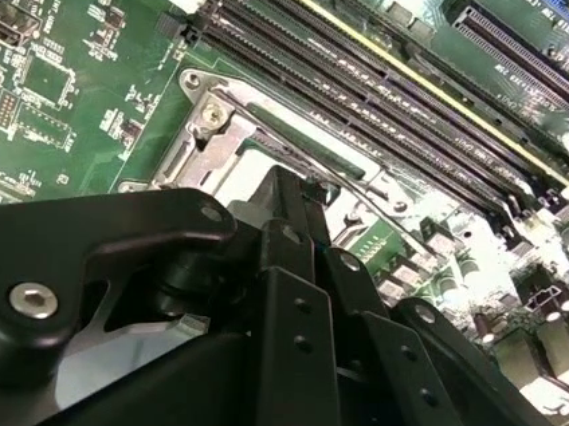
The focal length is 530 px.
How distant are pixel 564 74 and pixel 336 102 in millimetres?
72

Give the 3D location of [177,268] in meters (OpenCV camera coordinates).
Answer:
(-0.021, 0.011, 0.105)

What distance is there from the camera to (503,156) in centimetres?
19.8

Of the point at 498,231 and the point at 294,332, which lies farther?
the point at 498,231

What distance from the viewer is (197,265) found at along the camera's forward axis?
0.349 feet

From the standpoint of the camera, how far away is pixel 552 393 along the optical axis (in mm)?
234

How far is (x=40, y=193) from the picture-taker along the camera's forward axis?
0.22m

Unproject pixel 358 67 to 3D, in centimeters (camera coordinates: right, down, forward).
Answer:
(2.4, -4.8, 17.9)

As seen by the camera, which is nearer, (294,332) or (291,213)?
(294,332)

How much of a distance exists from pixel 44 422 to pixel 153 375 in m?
0.02

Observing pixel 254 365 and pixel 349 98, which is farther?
pixel 349 98

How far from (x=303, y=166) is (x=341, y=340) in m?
0.11

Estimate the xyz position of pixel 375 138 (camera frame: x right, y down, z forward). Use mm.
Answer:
(32, -27, 196)

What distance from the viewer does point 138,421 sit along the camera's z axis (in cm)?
6.5

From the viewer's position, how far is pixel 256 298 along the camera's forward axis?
0.315ft

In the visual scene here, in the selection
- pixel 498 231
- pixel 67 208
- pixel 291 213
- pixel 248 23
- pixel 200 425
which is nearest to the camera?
pixel 200 425

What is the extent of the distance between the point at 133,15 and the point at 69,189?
80 mm

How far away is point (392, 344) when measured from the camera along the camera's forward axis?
96 millimetres

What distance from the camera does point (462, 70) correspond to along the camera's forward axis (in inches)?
7.23

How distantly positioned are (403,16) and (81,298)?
140 mm

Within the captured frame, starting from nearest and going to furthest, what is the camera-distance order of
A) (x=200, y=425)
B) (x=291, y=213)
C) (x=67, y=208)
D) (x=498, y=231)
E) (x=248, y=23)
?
(x=200, y=425) < (x=67, y=208) < (x=291, y=213) < (x=248, y=23) < (x=498, y=231)

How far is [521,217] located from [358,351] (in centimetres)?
12.7

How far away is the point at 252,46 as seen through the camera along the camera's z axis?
179 mm
